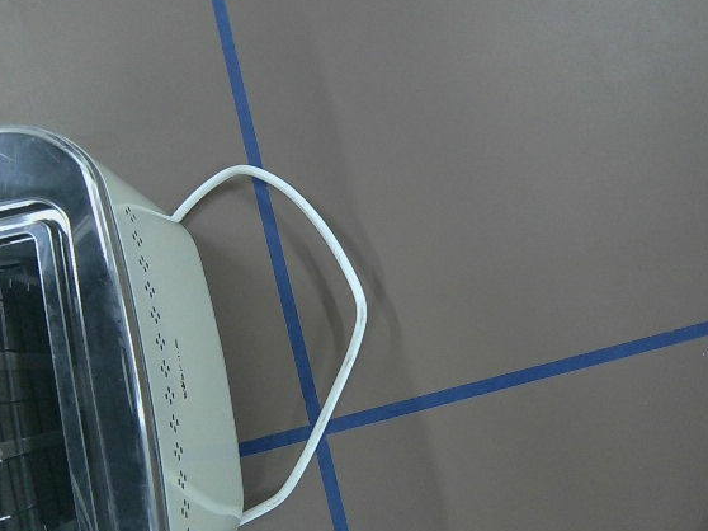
Question: I'd like the distance from the camera to the spot at (495, 428). (Unit: inches)
Answer: 16.6

Question: I'd like the distance from the camera to the spot at (263, 261). (Unit: inches)
Answer: 17.5

Question: I'd like the distance from the camera to the spot at (367, 127). (Unit: inches)
Answer: 18.1

Question: I'd like the distance from the camera to the spot at (182, 249). (Unit: inches)
Answer: 15.1

Question: I'd like the distance from the camera to the spot at (407, 502). (Unit: inches)
Answer: 16.3

Question: I'd like the distance from the camera to the spot at (226, 88). (Unit: inches)
Answer: 18.4

Question: How far does the spot at (637, 244) lie from the point of view of this shot, in inches?
Answer: 17.3

Question: Let me check the distance from the spot at (407, 502) to the spot at (637, 244). (Unit: inches)
Answer: 10.1

